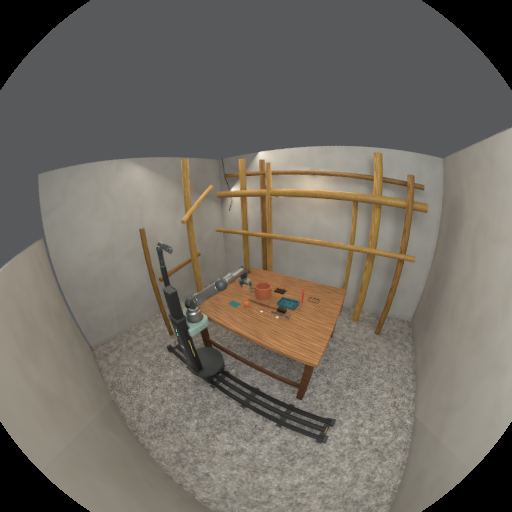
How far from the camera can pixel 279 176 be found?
9.341 feet

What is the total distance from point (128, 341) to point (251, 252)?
2800mm

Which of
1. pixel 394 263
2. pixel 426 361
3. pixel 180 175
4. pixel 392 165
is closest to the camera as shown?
pixel 426 361

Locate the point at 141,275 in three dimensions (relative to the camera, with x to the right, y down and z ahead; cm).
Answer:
(-182.6, 31.1, 252.9)

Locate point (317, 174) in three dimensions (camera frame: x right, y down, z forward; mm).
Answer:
(841, -1114, 2247)

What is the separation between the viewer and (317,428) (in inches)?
42.62

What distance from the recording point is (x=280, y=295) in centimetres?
204.9

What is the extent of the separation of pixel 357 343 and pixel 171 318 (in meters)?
2.32

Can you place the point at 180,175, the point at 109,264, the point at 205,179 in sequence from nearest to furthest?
the point at 109,264
the point at 180,175
the point at 205,179

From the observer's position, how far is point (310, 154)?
2.43 m

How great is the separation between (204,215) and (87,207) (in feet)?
7.17

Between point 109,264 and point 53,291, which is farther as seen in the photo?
point 109,264

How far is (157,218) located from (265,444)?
3.24 metres

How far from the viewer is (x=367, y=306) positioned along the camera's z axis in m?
2.64

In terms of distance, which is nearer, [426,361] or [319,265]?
[426,361]

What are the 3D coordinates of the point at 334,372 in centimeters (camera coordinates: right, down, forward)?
(91.5, 135.8, 170.7)

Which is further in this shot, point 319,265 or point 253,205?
point 253,205

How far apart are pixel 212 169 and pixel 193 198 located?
766 mm

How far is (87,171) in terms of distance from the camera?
1492mm

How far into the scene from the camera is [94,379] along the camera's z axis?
107.7cm

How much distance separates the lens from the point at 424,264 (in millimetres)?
1907

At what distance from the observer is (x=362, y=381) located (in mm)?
1497

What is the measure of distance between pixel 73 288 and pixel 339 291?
11.497ft
